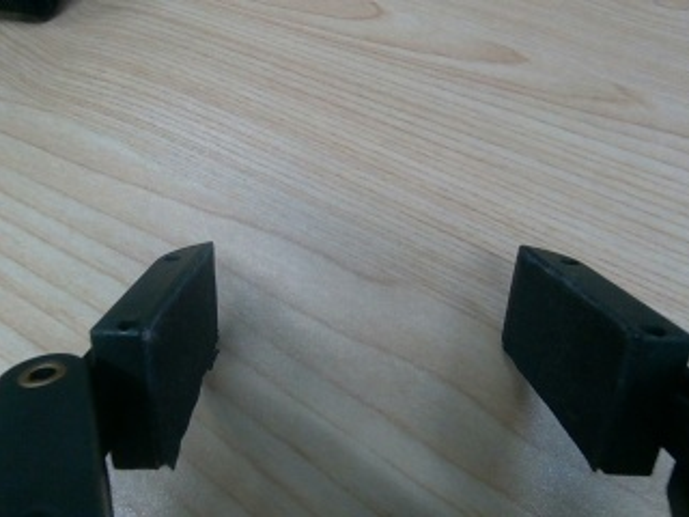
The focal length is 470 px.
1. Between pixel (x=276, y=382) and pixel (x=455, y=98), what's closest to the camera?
pixel (x=276, y=382)
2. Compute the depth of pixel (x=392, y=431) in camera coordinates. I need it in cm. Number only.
9.6
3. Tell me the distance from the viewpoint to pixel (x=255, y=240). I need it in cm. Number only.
11.7
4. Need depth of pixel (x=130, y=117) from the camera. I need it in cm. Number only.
13.5
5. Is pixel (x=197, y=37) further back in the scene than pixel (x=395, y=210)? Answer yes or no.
yes
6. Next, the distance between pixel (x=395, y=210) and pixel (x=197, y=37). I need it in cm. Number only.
9.3
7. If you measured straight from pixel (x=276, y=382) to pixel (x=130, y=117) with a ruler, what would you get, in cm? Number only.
9.2
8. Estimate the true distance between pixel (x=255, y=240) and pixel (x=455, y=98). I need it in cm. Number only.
7.6
